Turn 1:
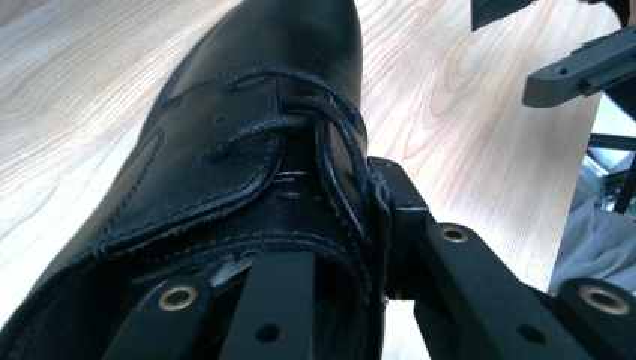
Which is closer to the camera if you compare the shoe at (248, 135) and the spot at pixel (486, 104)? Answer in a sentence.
That's the shoe at (248, 135).

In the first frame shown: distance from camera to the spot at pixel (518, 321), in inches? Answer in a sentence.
The camera is 2.0 inches from the spot at pixel (518, 321).

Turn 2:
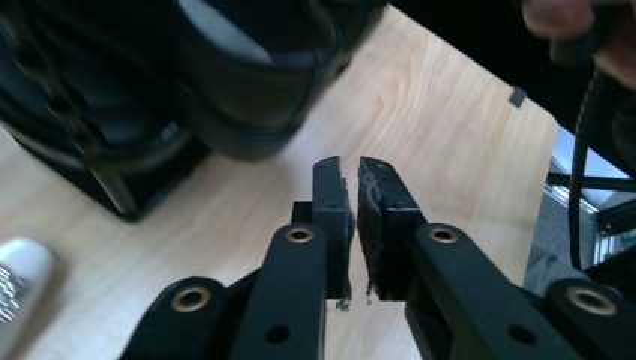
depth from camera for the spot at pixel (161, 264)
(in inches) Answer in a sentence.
The depth is 10.7 inches.

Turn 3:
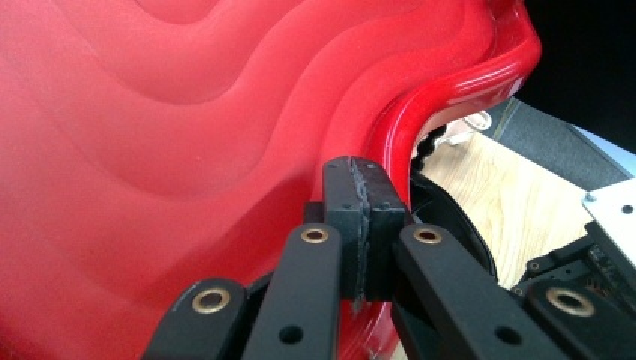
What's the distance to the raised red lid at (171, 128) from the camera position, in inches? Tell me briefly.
Estimated at 4.3 inches.

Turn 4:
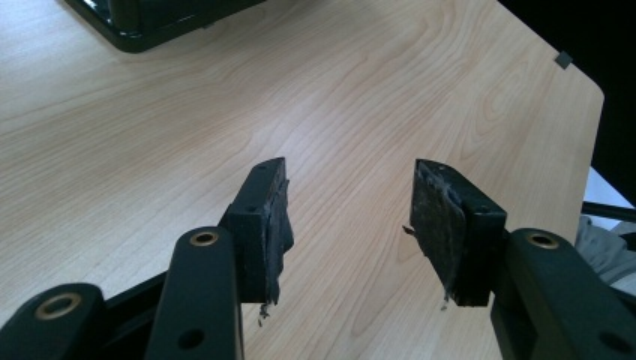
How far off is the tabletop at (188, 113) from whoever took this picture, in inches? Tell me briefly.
Close to 8.4 inches.

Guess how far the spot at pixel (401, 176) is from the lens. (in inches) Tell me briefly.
Around 10.0 inches.

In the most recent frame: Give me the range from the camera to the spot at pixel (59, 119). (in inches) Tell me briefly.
7.2 inches.

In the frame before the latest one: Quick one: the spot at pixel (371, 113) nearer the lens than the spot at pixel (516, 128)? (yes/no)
Yes

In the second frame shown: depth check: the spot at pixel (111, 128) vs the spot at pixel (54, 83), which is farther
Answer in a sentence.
The spot at pixel (111, 128) sits farther back.

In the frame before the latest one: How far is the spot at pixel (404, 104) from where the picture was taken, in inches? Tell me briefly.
Close to 5.2 inches.

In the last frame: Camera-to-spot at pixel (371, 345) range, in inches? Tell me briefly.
About 7.3 inches from the camera.

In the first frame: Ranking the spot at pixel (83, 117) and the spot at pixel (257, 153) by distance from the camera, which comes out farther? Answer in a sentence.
The farther one is the spot at pixel (83, 117).

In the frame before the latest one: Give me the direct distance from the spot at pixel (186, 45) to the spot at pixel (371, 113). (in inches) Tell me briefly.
Estimated: 3.0 inches.

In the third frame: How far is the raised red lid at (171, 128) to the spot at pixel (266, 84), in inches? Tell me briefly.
Roughly 1.5 inches.

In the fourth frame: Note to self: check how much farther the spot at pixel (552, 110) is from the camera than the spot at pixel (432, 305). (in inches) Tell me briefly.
Something like 7.3 inches.

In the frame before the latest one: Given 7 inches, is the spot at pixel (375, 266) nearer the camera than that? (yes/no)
Yes

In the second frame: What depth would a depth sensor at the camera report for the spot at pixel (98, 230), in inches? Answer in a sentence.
I'd say 10.6 inches.

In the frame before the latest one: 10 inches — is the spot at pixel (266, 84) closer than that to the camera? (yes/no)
Yes

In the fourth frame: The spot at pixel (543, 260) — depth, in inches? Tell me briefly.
Somewhere near 2.5 inches.

